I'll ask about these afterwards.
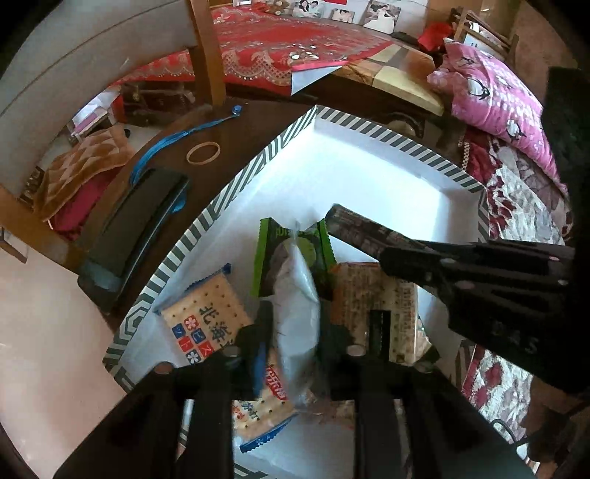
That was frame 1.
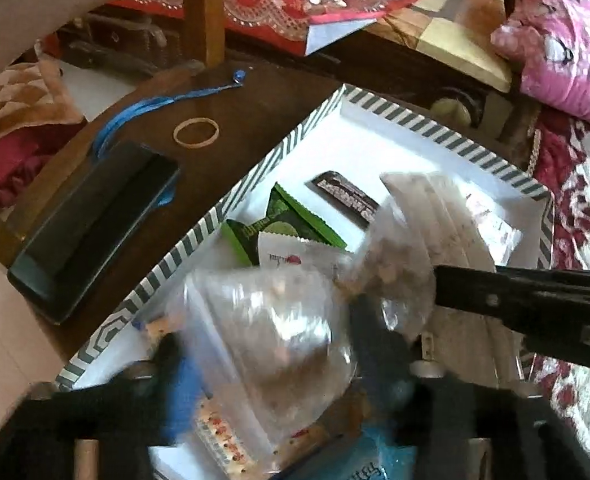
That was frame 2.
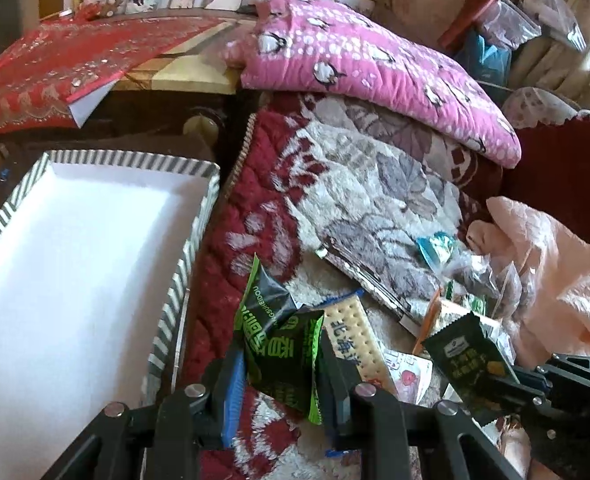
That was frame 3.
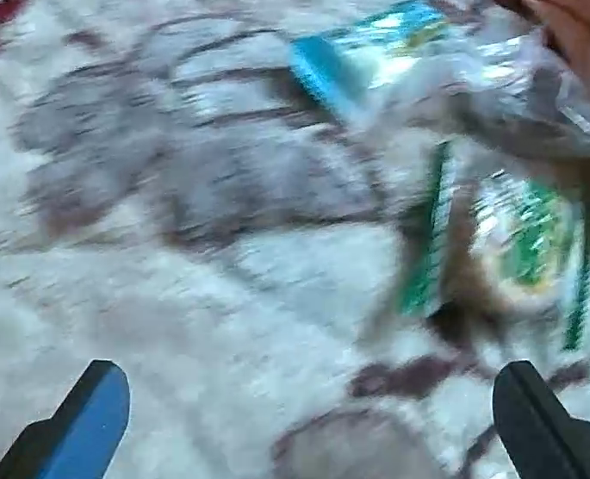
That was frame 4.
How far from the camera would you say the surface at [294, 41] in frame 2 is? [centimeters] The camera is 53.5 centimeters from the surface at [294, 41] in frame 2.
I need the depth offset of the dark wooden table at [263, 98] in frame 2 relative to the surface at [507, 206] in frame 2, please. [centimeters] About 5.7 centimeters.
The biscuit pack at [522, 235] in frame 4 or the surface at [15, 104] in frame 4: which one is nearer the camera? The biscuit pack at [522, 235] in frame 4 is nearer the lens.
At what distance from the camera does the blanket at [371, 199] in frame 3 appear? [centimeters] It's roughly 34.0 centimeters from the lens.
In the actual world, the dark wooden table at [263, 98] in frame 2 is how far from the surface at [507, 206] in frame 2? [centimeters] Approximately 26.3 centimeters.
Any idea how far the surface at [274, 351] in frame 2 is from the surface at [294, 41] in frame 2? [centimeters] Roughly 57.2 centimeters in a straight line.
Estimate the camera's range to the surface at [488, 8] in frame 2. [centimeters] 64.7 centimeters from the camera.
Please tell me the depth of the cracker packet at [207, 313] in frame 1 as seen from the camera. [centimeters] About 13.8 centimeters from the camera.
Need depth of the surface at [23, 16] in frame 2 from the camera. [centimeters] It's roughly 15.4 centimeters from the lens.
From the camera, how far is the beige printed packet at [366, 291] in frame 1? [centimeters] That's 13.6 centimeters.
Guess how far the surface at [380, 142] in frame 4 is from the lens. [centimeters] It's about 18.8 centimeters away.
